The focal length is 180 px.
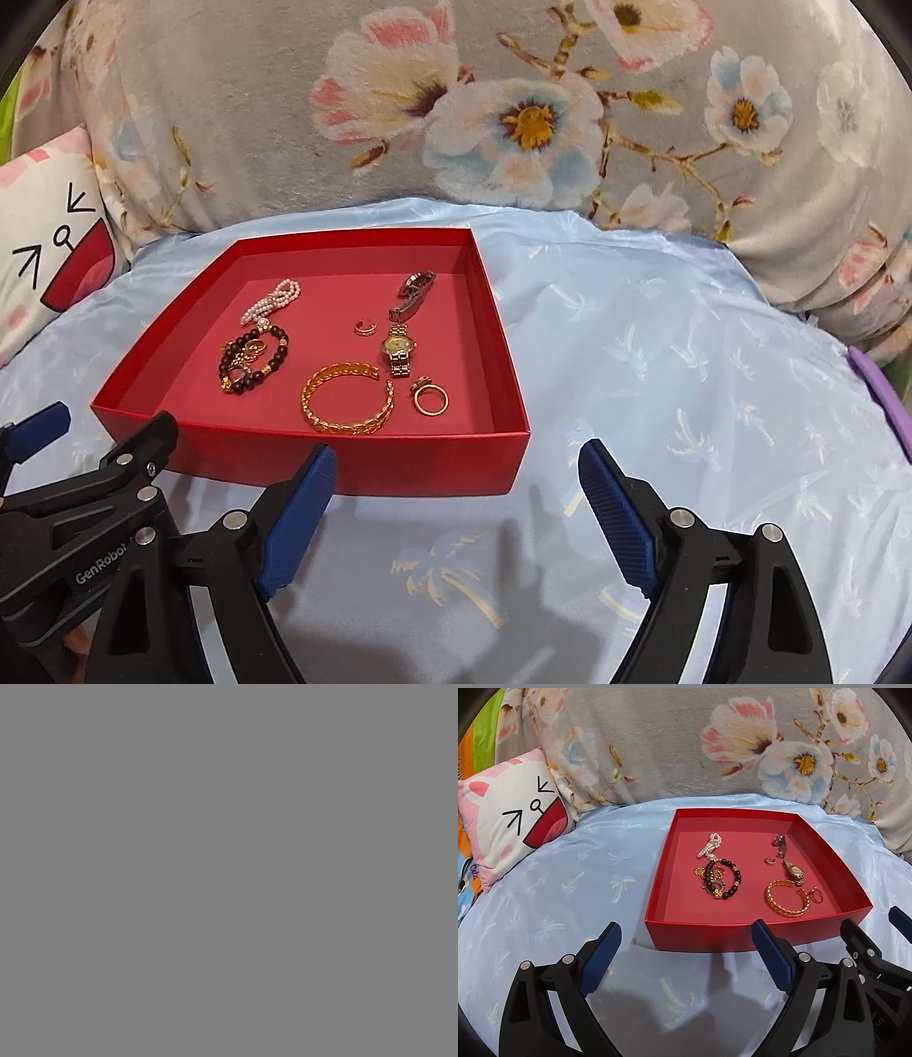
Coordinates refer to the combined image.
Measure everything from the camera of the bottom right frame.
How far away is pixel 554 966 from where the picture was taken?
0.174ft

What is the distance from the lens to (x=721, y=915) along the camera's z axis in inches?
7.09

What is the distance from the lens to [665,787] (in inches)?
16.25

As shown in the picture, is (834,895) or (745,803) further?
(745,803)

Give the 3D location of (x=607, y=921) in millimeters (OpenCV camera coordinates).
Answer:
(-88, 56, 177)

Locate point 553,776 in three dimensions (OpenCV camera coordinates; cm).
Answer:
(-43.0, -31.3, 38.0)

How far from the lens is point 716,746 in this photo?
31.8 centimetres

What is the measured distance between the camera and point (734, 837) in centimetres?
30.2

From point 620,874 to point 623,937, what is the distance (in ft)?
0.36

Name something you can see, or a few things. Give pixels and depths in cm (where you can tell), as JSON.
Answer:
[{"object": "cartoon-face pillow", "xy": [509, 821]}, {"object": "gold watch", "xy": [794, 870], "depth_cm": 20.9}, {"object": "gold chain bangle", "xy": [787, 901]}, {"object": "silver watch band", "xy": [780, 844]}, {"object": "dark bead bracelet", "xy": [722, 881]}, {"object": "grey floral blanket", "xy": [685, 759], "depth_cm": 35.2}]

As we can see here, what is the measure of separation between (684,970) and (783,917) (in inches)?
4.79

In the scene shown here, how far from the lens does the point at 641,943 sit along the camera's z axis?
0.16 m

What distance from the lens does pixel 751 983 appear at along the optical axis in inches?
4.66

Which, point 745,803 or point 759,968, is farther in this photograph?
point 745,803

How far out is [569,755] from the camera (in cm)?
33.0

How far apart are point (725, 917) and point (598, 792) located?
18.91 inches

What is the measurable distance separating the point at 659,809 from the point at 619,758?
178 millimetres
